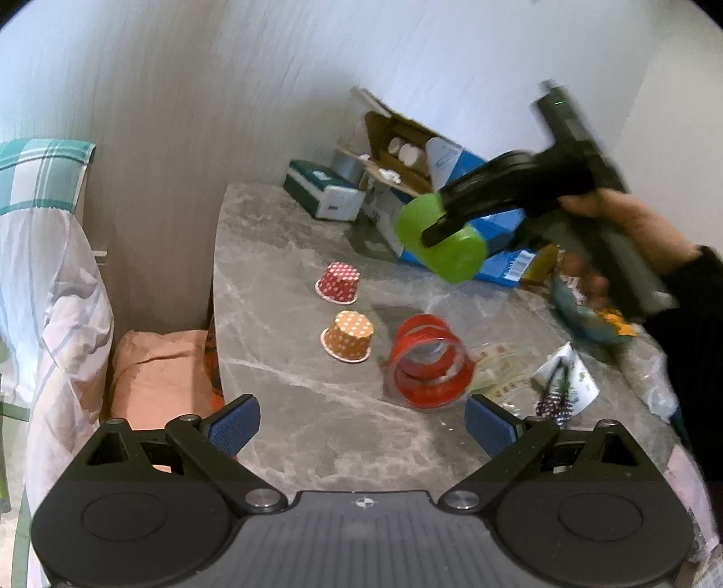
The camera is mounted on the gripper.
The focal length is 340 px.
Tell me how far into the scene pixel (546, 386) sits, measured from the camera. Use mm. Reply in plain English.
Pixel (546, 386) sits about 366 millimeters away.

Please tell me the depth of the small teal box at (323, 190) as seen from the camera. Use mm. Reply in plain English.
The depth is 508 millimeters.

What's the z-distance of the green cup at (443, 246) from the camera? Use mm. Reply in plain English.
About 298 millimeters from the camera.

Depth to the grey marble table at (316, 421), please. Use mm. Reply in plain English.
Roughly 241 millimeters from the viewpoint.

